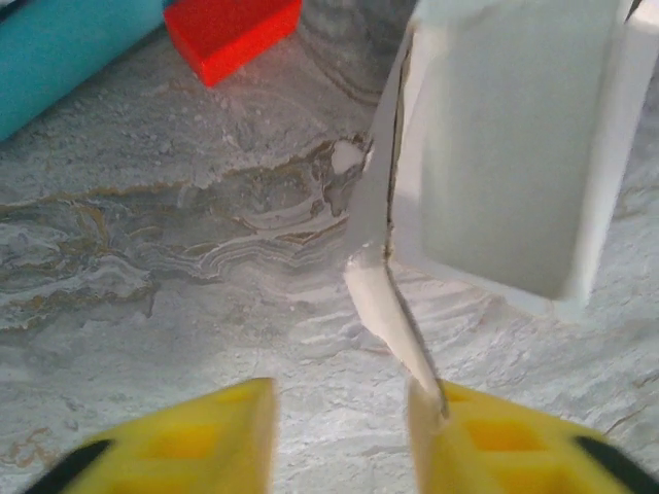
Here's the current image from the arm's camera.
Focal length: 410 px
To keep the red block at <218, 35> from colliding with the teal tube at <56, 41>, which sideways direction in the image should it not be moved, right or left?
left
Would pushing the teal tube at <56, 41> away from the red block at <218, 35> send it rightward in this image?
no
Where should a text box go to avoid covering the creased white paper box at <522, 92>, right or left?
left
